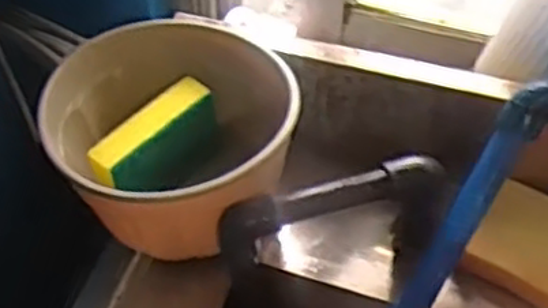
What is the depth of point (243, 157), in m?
0.59
